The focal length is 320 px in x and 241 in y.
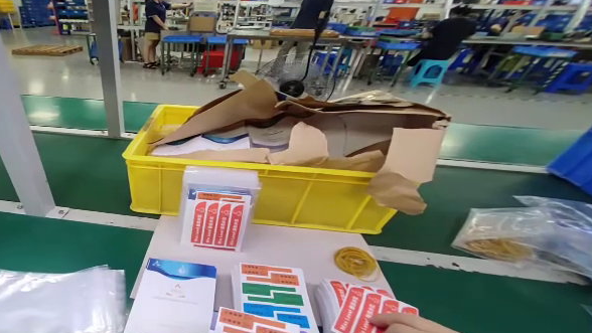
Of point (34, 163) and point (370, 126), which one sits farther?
point (370, 126)

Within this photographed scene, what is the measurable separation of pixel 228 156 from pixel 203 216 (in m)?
0.138

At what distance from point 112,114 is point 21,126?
1.493 ft

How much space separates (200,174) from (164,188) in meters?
0.106

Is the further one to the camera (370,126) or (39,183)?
(370,126)

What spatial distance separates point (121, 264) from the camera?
1.370 ft

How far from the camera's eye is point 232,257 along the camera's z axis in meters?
0.491

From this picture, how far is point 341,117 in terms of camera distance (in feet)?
2.139

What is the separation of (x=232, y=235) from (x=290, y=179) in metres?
0.150

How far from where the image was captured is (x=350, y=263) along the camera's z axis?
0.551m

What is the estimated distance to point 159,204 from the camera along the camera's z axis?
0.540 m

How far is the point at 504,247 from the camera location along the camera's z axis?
2.270ft

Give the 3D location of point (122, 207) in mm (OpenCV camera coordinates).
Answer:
(-318, 104, 535)

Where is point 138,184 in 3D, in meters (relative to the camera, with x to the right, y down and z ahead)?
(-0.260, 0.039, 0.494)

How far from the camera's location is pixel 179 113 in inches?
29.80

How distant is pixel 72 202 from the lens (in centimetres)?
50.7

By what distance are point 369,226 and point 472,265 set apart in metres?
0.161

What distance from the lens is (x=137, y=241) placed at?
1.532ft

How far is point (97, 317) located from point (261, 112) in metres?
0.490

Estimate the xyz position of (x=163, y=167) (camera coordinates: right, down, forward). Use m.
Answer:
(-0.207, 0.000, 0.484)
